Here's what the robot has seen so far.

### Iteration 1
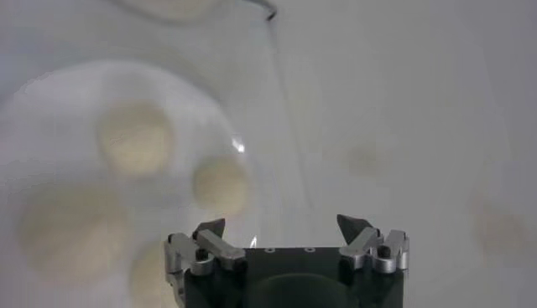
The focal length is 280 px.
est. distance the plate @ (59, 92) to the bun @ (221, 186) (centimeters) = 21
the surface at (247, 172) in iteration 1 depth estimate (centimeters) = 43
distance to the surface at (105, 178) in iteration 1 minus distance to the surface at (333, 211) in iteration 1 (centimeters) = -29

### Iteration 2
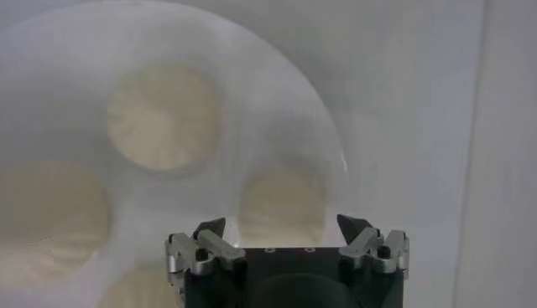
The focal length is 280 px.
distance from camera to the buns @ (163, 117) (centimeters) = 22
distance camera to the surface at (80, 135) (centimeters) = 20

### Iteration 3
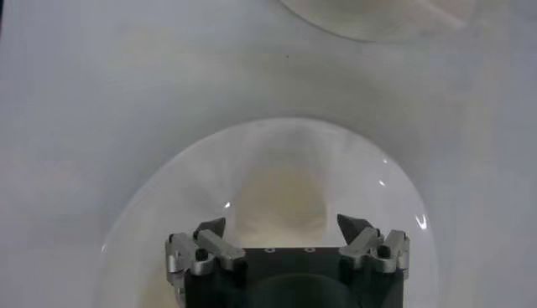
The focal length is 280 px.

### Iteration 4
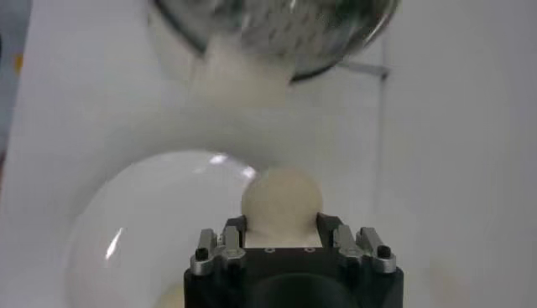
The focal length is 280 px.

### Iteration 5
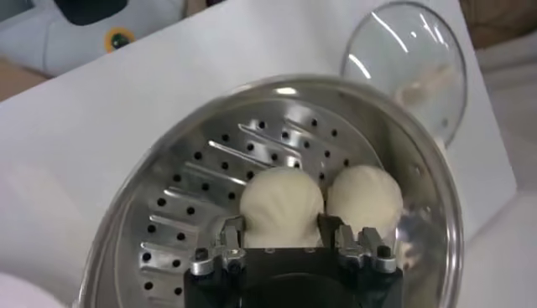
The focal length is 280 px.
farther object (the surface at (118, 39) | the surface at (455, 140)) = surface at (118, 39)
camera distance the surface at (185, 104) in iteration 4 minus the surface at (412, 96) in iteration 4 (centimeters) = -8

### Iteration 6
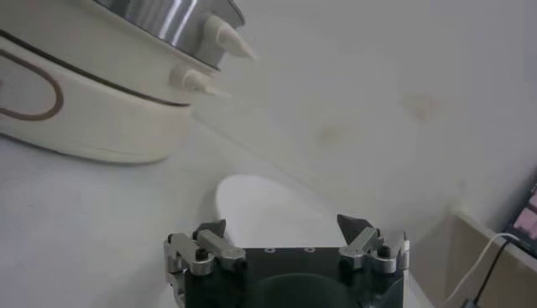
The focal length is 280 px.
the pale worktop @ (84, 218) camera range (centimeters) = 23
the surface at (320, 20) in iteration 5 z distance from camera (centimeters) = 44
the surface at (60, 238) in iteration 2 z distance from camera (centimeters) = 20
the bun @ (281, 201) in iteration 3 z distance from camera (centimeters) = 25
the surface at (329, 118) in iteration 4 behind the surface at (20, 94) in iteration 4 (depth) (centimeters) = 17
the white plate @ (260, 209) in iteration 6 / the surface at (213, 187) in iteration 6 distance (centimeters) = 8
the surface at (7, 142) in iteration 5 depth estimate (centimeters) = 31
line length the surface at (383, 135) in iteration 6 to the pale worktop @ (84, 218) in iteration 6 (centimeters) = 64
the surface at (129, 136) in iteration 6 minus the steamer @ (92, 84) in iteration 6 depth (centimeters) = 5
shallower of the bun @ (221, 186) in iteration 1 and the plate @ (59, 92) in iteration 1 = plate
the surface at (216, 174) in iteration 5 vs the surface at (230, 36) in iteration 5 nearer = surface at (216, 174) in iteration 5
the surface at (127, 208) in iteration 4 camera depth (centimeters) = 38
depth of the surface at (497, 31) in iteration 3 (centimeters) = 32
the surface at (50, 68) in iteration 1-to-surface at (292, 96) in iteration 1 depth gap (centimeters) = 34
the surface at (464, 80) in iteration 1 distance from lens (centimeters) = 43
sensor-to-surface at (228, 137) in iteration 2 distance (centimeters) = 24
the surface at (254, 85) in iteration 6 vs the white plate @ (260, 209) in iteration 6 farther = surface at (254, 85) in iteration 6
